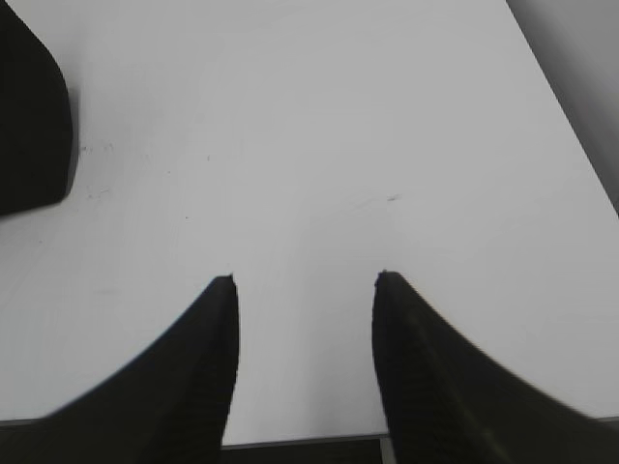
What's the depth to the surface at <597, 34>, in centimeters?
40.9 centimeters
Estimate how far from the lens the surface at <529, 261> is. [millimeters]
332 millimeters
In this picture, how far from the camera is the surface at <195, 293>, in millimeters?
349 millimeters
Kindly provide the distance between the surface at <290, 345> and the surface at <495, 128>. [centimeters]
24.3 centimeters
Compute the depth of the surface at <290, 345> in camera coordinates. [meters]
0.324 meters
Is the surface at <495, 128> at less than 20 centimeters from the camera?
no
